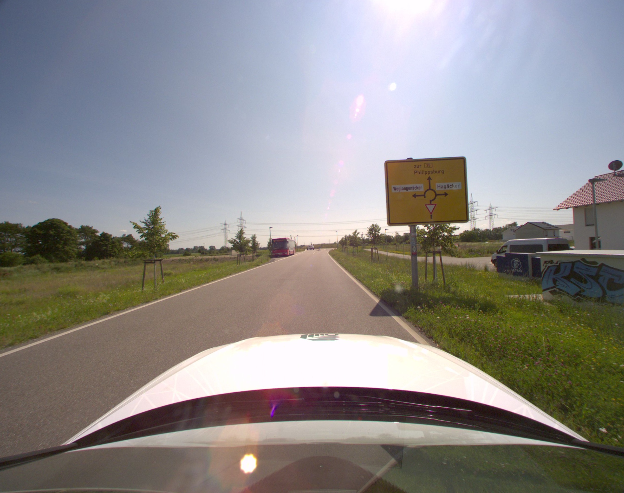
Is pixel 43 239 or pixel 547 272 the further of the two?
pixel 43 239

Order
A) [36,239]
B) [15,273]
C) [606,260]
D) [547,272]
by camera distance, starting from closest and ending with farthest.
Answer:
[606,260] → [547,272] → [15,273] → [36,239]

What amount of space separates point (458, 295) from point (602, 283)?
4842 mm

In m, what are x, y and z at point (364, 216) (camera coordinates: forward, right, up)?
(9.05, 1.87, 1.09)

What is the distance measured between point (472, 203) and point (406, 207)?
2347 mm

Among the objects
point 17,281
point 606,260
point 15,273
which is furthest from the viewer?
point 15,273

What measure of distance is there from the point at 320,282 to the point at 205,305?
4720 millimetres

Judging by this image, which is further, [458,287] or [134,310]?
[458,287]

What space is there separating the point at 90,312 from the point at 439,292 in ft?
32.2

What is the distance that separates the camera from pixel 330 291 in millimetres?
7902

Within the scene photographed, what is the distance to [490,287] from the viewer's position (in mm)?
10920

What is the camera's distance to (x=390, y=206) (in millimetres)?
8739

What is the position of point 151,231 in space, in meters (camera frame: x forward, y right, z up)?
(10.63, -7.50, 0.62)

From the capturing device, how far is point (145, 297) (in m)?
7.45

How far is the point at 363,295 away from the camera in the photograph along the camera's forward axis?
7189 millimetres

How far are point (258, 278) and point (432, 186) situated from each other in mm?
8560

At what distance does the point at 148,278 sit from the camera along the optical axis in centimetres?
3123

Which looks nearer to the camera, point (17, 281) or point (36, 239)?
point (17, 281)

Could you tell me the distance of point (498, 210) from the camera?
8.04m

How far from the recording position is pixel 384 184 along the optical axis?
28.6 ft

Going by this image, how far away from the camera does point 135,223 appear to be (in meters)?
10.6

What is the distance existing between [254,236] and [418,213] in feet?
108

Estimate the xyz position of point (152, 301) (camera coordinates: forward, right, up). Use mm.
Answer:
(6720, -4701, -1615)
